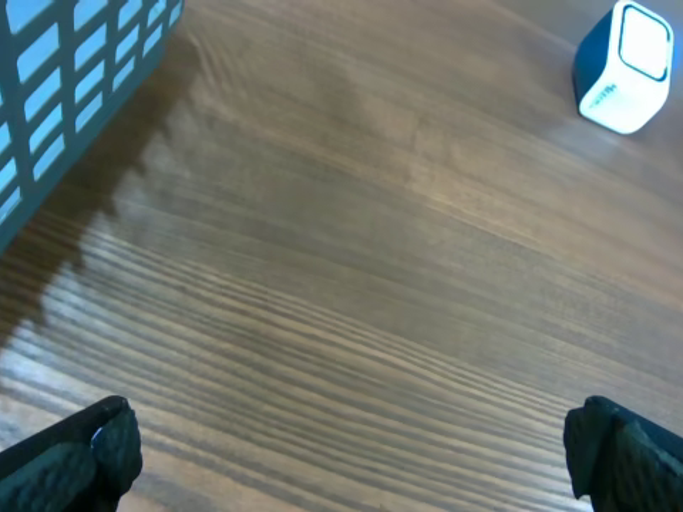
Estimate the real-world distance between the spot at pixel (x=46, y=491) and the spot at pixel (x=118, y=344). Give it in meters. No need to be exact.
They're about 0.20 meters apart.
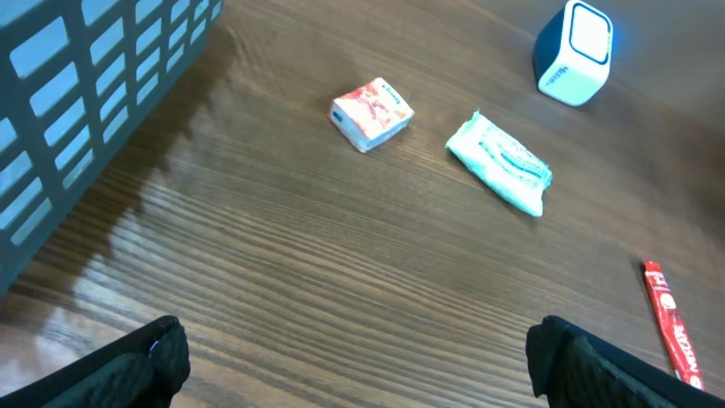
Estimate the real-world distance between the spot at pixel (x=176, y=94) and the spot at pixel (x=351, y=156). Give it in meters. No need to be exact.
They're about 0.16 meters apart.
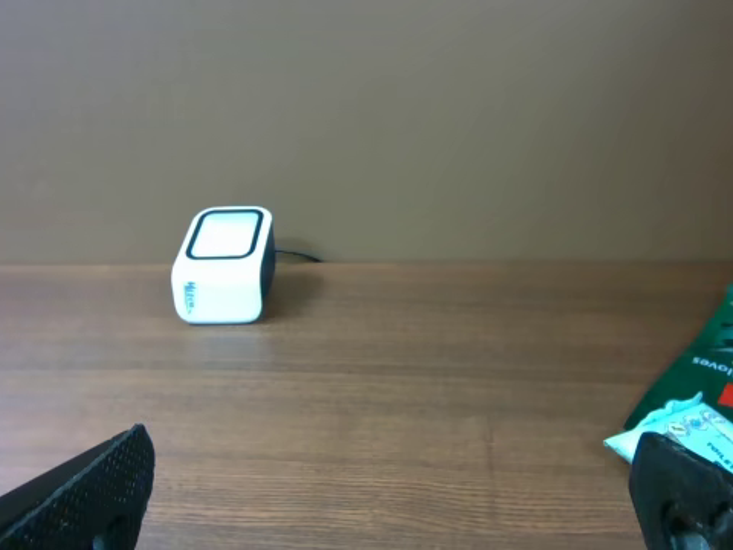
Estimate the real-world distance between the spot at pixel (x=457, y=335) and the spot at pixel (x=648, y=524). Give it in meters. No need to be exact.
They're about 0.39 meters apart.
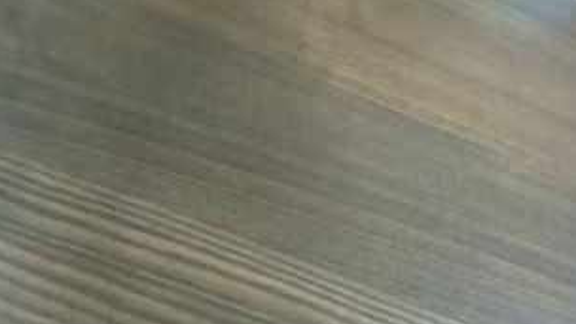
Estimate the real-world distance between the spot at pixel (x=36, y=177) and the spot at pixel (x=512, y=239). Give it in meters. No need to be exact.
They're about 0.28 meters apart.
